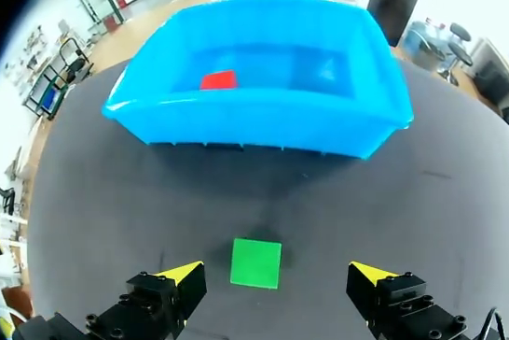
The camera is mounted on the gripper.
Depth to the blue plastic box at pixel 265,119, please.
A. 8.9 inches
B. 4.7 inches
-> B. 4.7 inches
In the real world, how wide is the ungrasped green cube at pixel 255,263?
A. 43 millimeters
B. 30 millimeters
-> B. 30 millimeters
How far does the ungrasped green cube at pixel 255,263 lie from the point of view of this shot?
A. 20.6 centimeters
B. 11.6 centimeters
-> B. 11.6 centimeters
